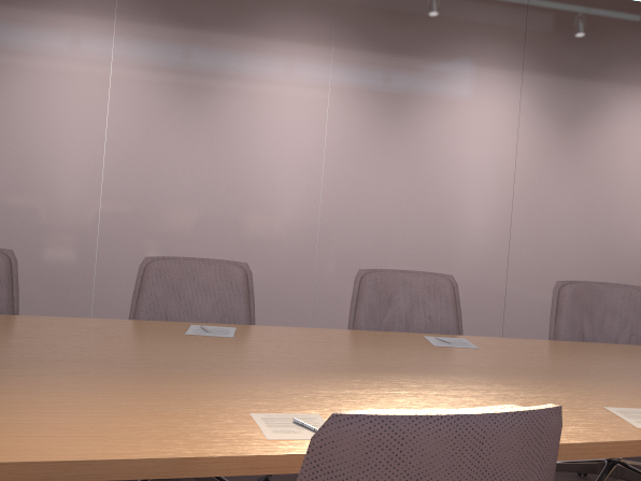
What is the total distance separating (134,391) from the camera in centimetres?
245

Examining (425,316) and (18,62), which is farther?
(18,62)

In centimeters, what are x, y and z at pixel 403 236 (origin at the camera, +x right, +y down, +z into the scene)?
(63, -3, 720)

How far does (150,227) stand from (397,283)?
9.29 feet

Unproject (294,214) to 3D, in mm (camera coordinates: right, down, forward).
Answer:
(-190, -190, 6960)

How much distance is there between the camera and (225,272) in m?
4.16

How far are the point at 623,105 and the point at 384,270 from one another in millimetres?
4081

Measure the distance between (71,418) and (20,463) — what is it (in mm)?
338

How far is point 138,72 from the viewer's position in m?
6.60

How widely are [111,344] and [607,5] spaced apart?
19.0 ft

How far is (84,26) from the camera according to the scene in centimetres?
648

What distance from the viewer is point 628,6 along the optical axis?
24.9ft

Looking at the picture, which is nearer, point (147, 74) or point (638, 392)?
point (638, 392)

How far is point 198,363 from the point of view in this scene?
2875 mm

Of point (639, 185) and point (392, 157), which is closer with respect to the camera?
point (392, 157)

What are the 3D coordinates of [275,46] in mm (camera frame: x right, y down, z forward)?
(-322, -1397, 6835)

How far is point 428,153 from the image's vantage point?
720cm

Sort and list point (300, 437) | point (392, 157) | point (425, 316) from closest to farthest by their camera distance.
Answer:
point (300, 437) → point (425, 316) → point (392, 157)

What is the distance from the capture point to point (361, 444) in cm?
149

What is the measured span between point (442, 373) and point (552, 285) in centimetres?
481

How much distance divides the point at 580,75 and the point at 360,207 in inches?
83.3

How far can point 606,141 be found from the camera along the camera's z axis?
7600 mm

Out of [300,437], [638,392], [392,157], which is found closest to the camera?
[300,437]
